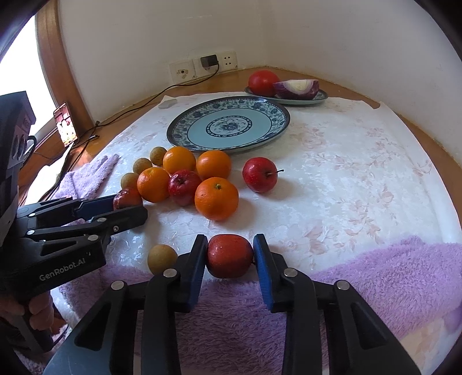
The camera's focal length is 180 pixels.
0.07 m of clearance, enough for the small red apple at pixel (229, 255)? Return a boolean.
True

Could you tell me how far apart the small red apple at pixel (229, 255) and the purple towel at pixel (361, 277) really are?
About 0.097 m.

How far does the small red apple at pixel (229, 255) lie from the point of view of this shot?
About 0.100 m.

